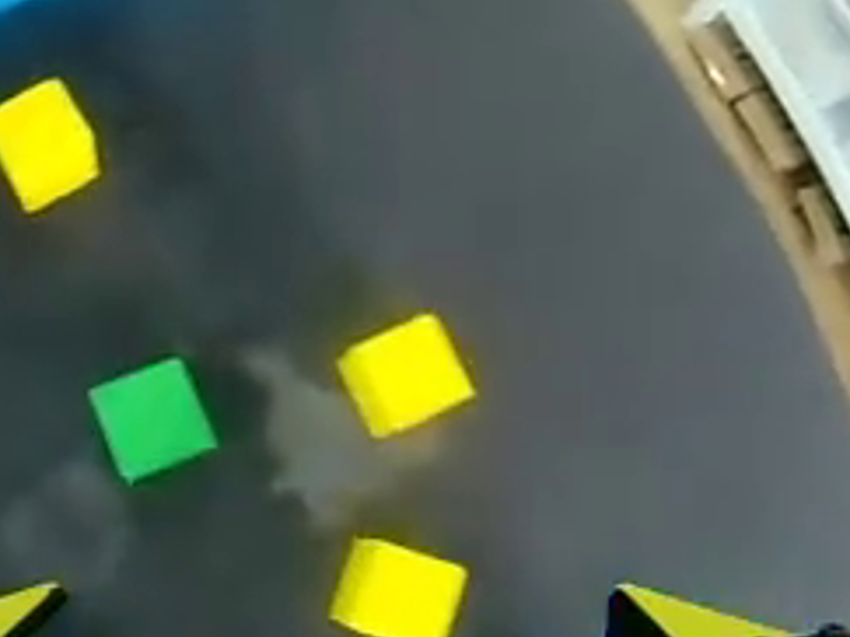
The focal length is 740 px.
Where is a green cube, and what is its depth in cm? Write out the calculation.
Location: (152, 418)
Edges: (133, 371), (170, 466)
Span in pixels = √((170 - 133)² + (466 - 371)²) = 102 px
True span ≈ 3.1 cm
Distance from the camera = focal length · true span / span in pixels = 740 · 3.1 / 102 = 22.5 cm
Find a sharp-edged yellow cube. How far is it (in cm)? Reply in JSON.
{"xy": [400, 593], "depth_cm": 22.0}
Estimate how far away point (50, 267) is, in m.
0.245
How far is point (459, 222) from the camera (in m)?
0.289
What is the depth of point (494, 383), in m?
0.276
